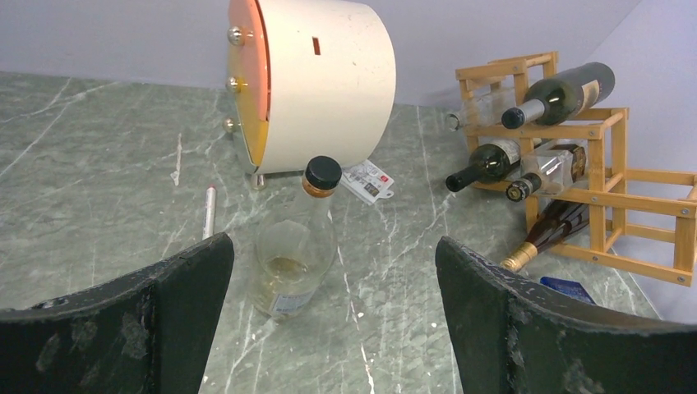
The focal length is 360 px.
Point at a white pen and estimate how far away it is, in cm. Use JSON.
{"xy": [209, 208], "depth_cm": 50.7}
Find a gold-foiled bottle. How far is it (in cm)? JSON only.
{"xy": [562, 221], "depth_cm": 59.5}
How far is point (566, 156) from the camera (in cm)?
53.8
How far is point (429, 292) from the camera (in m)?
0.542
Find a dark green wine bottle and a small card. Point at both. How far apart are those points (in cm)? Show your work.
Dark green wine bottle: at (565, 93), depth ≈ 51.8 cm
Small card: at (366, 180), depth ≈ 63.2 cm
Gap in the image plane ≈ 31.1 cm
Depth gap = 63.2 - 51.8 = 11.4 cm
Straight-line distance = √(gap in the image plane² + depth gap²) = √(31.1² + 11.4²) = 33.1 cm
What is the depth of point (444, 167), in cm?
71.9
